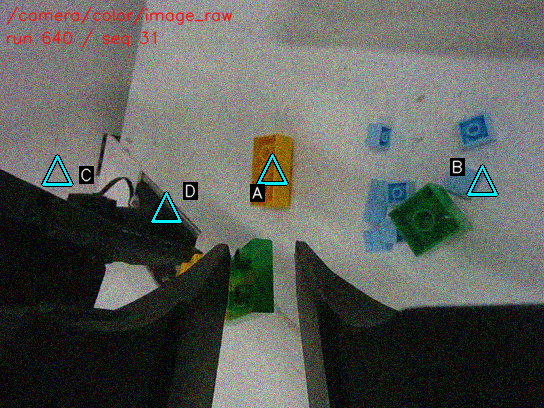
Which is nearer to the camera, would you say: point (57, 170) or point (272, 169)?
point (272, 169)
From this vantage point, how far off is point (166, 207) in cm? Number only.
46.6
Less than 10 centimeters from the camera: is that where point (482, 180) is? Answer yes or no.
No
